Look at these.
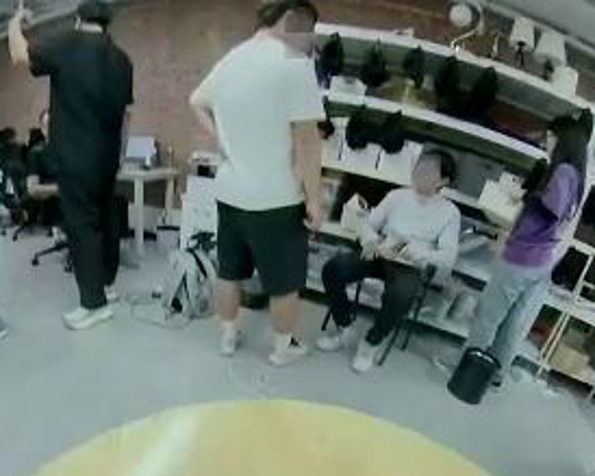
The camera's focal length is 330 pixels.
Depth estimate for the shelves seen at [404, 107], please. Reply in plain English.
Close to 7.1 ft.
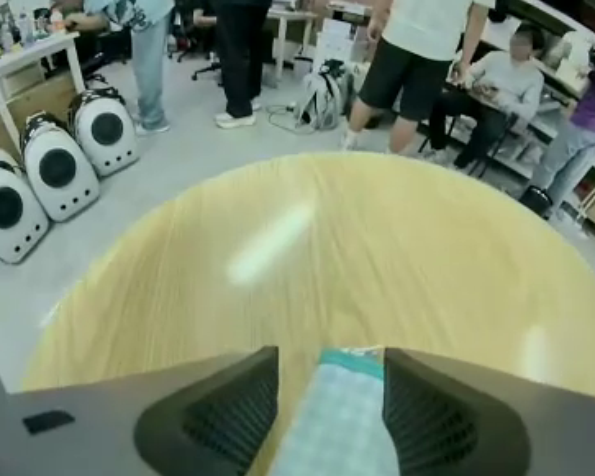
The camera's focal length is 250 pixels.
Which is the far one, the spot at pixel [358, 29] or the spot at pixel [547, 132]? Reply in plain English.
Farther: the spot at pixel [358, 29]
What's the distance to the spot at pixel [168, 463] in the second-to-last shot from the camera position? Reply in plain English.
About 0.8 ft from the camera.
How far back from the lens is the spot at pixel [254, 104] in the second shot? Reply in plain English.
Roughly 6.8 ft.
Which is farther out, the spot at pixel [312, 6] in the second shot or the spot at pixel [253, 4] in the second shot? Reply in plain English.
I'd go with the spot at pixel [312, 6] in the second shot.
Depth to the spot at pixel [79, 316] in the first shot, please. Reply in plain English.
5.4 ft or so.
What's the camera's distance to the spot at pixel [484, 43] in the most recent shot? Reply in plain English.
Estimated at 4.4 ft.
